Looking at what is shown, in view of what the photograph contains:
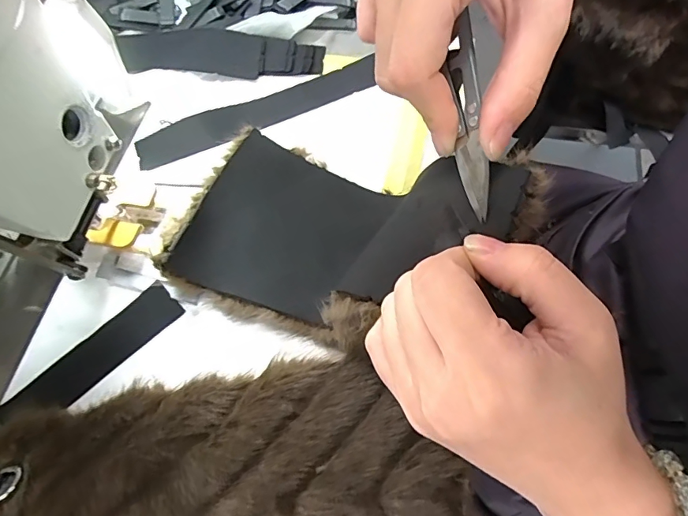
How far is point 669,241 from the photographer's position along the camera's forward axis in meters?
0.230

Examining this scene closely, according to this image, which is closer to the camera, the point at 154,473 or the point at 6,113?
the point at 6,113

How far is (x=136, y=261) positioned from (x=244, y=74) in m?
0.171

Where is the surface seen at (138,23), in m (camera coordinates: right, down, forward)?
(-0.175, -0.203, 0.409)

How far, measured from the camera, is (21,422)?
284 millimetres

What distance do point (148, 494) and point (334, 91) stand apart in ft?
0.965

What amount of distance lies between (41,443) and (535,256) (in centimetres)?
27.5

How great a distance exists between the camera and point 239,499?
0.245 metres

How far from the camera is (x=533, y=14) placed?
156mm

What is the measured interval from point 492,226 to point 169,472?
0.679 feet

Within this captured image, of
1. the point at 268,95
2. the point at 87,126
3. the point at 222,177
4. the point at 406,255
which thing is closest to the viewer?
the point at 406,255

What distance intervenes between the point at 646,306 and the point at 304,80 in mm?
304

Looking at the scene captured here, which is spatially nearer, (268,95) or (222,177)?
(222,177)

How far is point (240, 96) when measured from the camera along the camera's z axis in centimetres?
37.5

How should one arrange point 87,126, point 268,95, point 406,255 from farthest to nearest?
point 268,95 → point 87,126 → point 406,255

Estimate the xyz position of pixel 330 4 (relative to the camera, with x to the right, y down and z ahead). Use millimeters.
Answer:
(-10, -221, 392)

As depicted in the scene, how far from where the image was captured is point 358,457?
0.245m

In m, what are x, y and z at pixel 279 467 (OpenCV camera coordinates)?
(-0.032, 0.110, 0.249)

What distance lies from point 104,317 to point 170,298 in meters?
0.044

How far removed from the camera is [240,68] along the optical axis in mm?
378

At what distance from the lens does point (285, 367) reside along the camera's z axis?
275 millimetres

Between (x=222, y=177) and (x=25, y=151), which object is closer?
(x=25, y=151)

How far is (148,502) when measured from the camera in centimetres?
24.2
